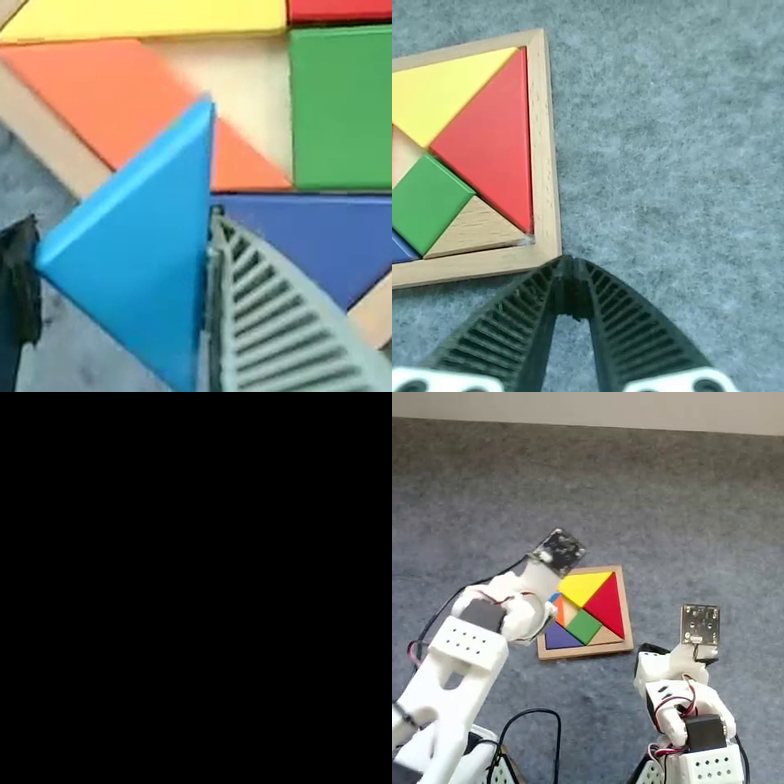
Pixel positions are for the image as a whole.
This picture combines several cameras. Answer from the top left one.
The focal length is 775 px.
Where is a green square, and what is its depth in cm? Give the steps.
Pixel: (377, 105)
Endpoints: (376, 26), (381, 189)
Size in the image = sqrt((381 - 376)^2 + (189 - 26)^2) = 163 px
Real size: about 3.4 cm
Distance from the camera = focal length * real size / size in the image = 775 * 3.4 / 163 = 16.2 cm
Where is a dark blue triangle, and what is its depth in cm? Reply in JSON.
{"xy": [343, 236], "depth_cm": 16.3}
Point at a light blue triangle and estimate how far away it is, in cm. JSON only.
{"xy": [134, 253], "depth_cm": 11.5}
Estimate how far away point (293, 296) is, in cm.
10.4
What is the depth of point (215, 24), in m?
0.171
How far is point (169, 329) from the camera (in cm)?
11.8
